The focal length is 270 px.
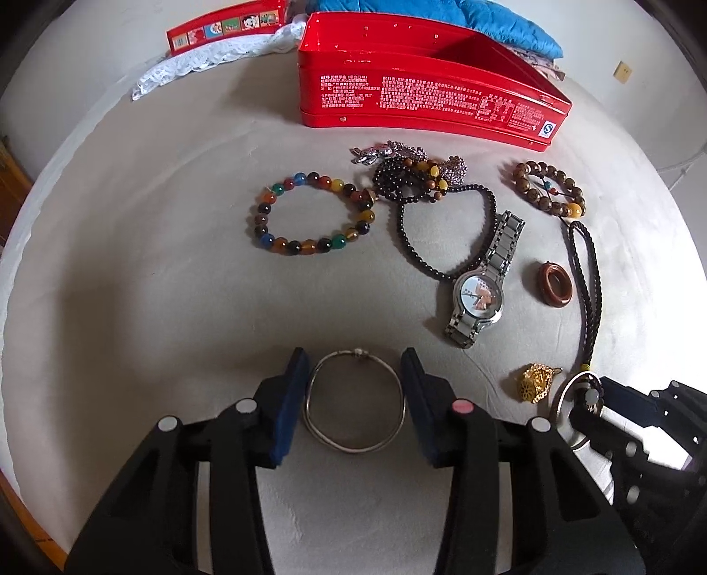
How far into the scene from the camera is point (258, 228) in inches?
5.59

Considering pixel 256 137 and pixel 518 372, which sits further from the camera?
pixel 256 137

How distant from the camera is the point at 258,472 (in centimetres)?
9.9

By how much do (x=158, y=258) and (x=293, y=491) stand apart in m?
0.153

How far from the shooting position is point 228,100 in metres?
0.212

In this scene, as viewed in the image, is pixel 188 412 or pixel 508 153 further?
pixel 508 153

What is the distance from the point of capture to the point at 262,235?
14.1 centimetres

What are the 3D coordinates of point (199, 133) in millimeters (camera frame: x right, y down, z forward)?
(-143, -144, 188)

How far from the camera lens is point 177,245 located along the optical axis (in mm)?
141

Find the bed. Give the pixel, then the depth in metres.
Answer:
[154, 265], 0.136 metres

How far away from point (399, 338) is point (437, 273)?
4.1 centimetres

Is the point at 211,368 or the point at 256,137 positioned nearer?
the point at 211,368

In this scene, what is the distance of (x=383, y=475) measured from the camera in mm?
102

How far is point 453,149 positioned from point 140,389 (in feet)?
0.887

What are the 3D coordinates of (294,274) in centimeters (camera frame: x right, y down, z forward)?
(-3.1, -0.9, 13.7)

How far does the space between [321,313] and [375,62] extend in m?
0.170

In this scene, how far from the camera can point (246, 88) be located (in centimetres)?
22.2

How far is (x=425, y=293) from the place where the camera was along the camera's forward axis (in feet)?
0.449

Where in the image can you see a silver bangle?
(355, 400)

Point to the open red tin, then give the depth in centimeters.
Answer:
(424,95), 16.2 centimeters
